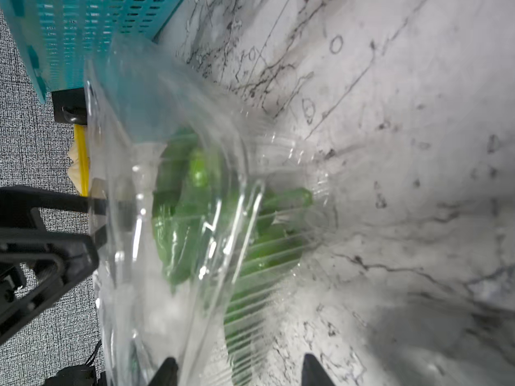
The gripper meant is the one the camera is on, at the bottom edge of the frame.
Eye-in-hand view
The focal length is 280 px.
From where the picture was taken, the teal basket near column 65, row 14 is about 7.3 inches away.
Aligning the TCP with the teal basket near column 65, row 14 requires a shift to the left.
